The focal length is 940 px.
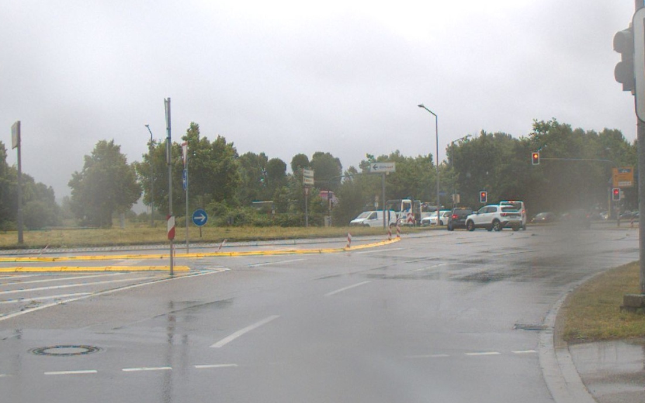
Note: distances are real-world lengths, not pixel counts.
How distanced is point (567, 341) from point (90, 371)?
5378 millimetres

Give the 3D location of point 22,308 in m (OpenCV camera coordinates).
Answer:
(-4.50, 1.53, 14.18)

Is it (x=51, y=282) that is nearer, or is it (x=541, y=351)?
(x=541, y=351)

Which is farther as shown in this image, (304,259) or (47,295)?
(304,259)

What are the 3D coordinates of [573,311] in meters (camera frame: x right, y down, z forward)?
(3.35, 1.40, 12.56)

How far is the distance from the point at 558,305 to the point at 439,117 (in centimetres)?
3138

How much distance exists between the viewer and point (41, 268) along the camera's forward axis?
21640mm

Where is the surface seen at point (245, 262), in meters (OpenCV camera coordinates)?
(-2.01, 1.51, 24.41)

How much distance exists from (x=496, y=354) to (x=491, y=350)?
0.48 ft

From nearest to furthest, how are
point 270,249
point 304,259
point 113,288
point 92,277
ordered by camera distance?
point 113,288
point 92,277
point 304,259
point 270,249

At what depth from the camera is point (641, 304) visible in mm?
12442

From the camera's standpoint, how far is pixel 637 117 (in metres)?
8.50

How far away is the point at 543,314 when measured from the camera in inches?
536

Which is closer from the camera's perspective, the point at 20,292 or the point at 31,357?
the point at 31,357

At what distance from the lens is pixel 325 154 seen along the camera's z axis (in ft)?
150

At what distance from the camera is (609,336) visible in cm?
1087

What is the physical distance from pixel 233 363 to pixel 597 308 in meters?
6.08

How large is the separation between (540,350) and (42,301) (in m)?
8.41

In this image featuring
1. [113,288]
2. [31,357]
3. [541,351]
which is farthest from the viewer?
[113,288]

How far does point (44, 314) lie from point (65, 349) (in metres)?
3.33

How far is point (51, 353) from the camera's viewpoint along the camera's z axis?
977 centimetres

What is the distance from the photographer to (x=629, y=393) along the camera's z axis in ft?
26.2

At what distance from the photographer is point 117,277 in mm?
20408
